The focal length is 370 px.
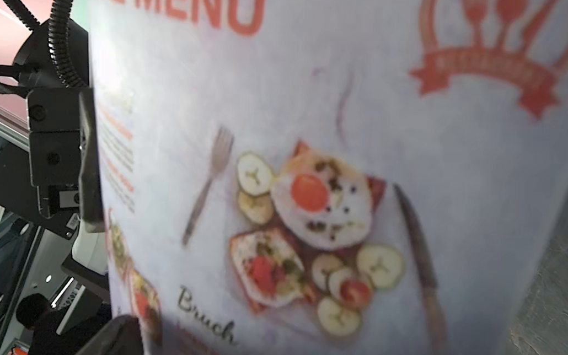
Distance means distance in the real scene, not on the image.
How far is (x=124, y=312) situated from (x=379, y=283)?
7.4 cm

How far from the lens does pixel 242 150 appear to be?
6.3 centimetres

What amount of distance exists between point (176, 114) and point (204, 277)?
0.103 feet

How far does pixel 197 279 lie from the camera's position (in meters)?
0.078

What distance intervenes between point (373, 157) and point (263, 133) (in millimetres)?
18

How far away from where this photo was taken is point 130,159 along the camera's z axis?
81 mm

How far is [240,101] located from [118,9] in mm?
33

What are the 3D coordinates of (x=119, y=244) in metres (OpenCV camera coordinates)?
(-0.043, 0.016, 0.097)

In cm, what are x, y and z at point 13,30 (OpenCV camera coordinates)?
(-46.5, -23.6, 60.5)

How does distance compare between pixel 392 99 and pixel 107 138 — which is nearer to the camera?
pixel 392 99

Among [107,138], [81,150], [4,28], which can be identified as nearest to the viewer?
[107,138]

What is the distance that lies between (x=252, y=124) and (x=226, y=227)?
0.066 feet

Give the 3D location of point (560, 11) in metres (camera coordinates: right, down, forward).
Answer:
(0.034, -0.019, 0.044)

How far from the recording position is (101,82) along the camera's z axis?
8.3cm

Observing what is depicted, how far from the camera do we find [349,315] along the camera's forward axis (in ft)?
0.213

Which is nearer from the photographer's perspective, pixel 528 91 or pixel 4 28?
pixel 528 91

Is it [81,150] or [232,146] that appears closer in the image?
[232,146]

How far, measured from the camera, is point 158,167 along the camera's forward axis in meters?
0.076

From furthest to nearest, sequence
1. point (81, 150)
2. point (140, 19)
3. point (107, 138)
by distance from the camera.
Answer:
point (81, 150)
point (107, 138)
point (140, 19)

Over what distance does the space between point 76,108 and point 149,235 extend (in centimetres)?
13.4

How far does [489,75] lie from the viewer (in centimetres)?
4.8

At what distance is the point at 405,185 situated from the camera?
0.055m

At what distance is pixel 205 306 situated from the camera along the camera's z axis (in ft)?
0.260
